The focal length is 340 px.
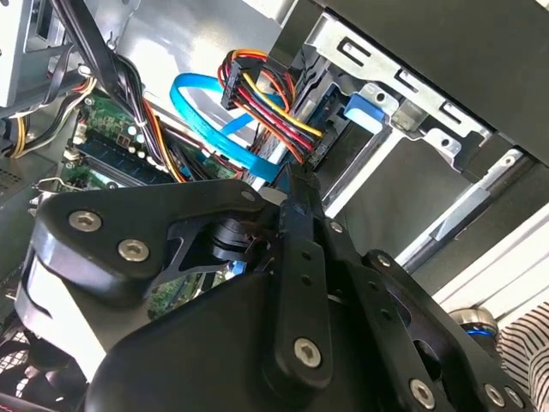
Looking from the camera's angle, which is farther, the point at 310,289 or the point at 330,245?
the point at 330,245

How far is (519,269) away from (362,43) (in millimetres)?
374

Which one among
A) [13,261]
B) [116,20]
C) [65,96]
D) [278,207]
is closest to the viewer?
[278,207]

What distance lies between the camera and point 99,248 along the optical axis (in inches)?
2.78

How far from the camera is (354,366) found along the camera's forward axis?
0.253 feet

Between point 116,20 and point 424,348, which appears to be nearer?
point 424,348

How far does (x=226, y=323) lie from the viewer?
72 millimetres

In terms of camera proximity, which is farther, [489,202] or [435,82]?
[489,202]

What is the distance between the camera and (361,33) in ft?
0.39

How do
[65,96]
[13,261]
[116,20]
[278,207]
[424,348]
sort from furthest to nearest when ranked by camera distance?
1. [13,261]
2. [65,96]
3. [116,20]
4. [278,207]
5. [424,348]

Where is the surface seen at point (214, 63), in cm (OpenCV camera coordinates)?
(-5.0, -11.9, 28.9)

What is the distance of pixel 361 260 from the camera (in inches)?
4.72

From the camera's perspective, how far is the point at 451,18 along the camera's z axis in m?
0.11

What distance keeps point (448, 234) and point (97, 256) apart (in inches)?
5.72

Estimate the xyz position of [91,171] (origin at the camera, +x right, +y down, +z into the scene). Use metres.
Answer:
(-0.178, -0.031, 0.331)

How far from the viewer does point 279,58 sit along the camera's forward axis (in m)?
0.12

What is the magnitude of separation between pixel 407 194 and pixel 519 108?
98mm

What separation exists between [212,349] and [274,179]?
102 mm

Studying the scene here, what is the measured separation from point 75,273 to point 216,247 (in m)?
0.05

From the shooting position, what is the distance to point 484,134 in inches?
5.30

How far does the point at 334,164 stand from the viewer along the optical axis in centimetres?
16.2

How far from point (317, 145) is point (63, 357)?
1.078ft

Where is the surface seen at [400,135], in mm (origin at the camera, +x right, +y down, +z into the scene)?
(56, -30, 150)
